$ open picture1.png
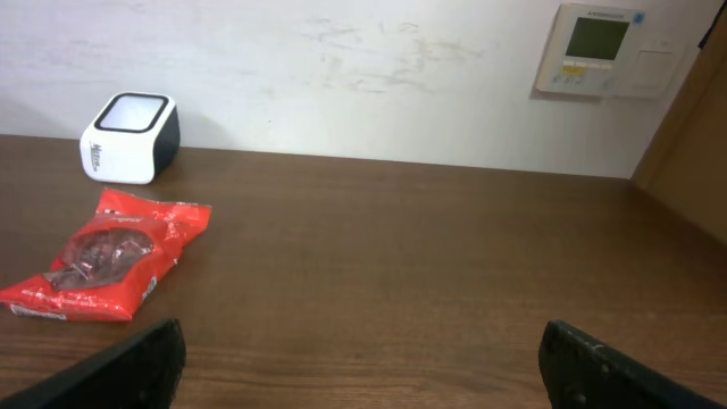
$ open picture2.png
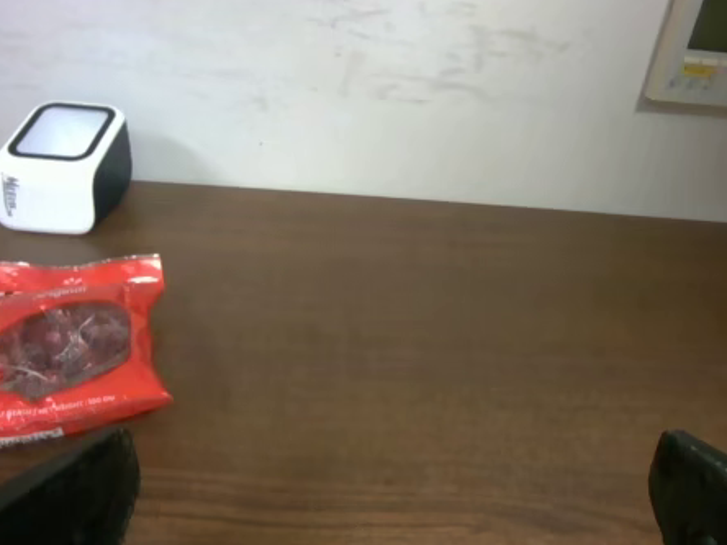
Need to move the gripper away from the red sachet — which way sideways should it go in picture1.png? right
